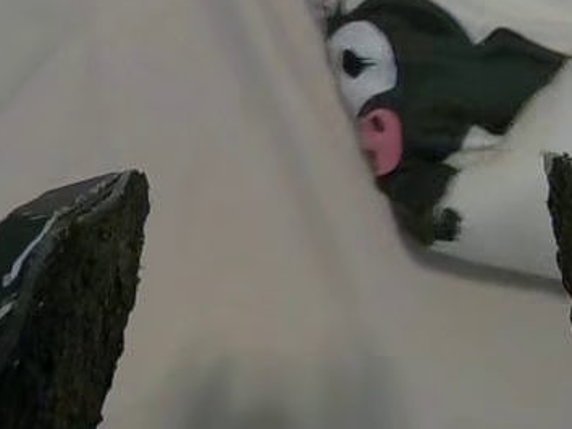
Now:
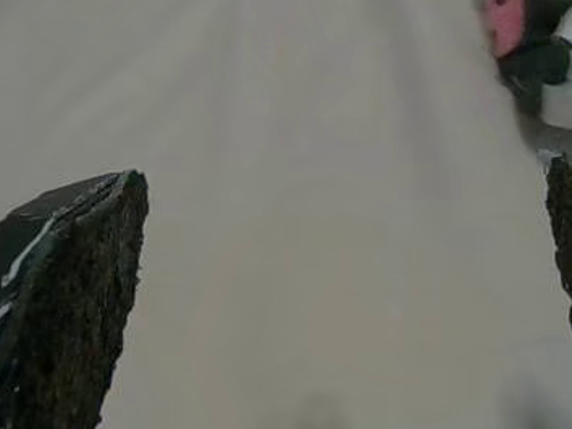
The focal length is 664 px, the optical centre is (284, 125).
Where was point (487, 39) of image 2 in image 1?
[363, 152]
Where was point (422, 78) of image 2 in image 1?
[308, 181]
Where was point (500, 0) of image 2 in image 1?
[377, 126]
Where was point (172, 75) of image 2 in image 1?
[44, 160]
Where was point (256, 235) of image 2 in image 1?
[184, 346]
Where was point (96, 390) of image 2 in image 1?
on the gripper
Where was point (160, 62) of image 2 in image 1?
[25, 143]
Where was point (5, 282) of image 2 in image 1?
on the gripper
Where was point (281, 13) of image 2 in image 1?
[152, 92]
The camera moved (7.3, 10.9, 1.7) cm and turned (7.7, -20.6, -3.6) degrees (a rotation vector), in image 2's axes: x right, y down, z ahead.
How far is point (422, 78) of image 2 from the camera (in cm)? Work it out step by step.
In image 1: (308, 181)
Lens distortion: small
Without the rotation = (308, 181) rotated by (-7.7, 20.6, 3.6) degrees = (558, 292)
Parallax in y = 292 - 78 = 214 px
Pixels from centre = 292 - 125 = 167 px
Depth = (focal length * move down - pixels from centre * move ahead) / parallax = (664 * 10.9 - 167 * 1.7) / 214 = (7237.6 - 283.9) / 214 = 6953.7 / 214 = 32.5 cm
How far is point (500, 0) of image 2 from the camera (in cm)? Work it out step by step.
In image 1: (377, 126)
Lens distortion: small
Without the rotation = (377, 126) rotated by (-7.7, 20.6, 3.6) degrees = (645, 238)
Parallax in y = 238 - 0 = 238 px
Pixels from centre = 238 - 125 = 113 px
Depth = (focal length * move down - pixels from centre * move ahead) / parallax = (664 * 10.9 - 113 * 1.7) / 238 = (7237.6 - 192.1) / 238 = 7045.5 / 238 = 29.6 cm
